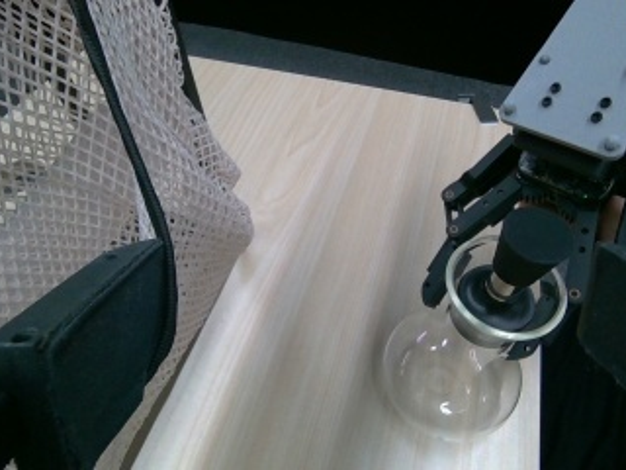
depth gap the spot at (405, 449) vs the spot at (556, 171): 61 millimeters.
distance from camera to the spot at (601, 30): 177 millimeters.
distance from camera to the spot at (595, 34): 178 millimeters.
